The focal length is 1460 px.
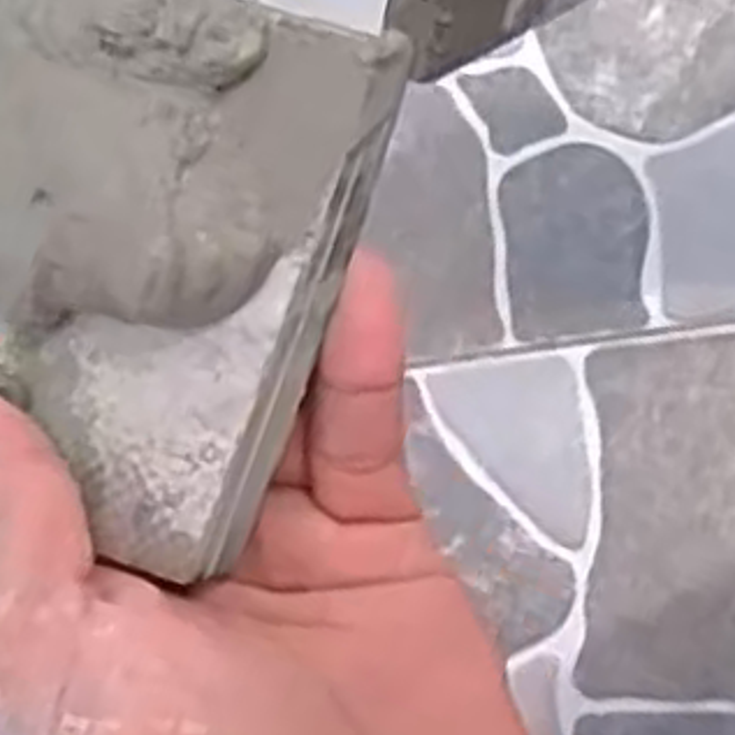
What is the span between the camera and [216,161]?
23.1 cm

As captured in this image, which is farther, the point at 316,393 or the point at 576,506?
the point at 576,506

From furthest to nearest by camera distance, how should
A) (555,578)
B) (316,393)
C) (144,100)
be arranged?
(555,578), (316,393), (144,100)

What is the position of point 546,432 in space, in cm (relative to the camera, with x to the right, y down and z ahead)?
(5.9, 2.1, 47.8)

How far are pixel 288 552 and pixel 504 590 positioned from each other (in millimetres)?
213

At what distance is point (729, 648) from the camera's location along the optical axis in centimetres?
46.1

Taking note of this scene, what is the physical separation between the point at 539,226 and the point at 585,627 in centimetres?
13.5

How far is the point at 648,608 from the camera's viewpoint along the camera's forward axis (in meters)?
0.46

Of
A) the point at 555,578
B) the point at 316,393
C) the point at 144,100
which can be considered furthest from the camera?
the point at 555,578

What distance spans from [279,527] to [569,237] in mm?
256

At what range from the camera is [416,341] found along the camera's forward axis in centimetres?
48.7

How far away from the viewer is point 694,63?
51.3 cm

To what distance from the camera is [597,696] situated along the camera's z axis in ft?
1.50

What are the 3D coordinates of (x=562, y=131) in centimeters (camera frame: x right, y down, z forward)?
(6.8, -8.2, 50.6)

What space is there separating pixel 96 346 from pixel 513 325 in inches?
10.11

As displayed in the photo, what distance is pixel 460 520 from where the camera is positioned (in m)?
0.47

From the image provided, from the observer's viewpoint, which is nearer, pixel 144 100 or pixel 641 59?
pixel 144 100

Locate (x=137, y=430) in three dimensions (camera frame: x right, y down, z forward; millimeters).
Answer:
(-39, 11, 249)

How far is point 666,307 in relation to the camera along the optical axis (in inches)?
19.29

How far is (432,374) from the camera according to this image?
19.08 inches

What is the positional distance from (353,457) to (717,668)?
0.24 meters

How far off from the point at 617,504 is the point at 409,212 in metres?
0.12

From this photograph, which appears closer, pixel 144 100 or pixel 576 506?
pixel 144 100
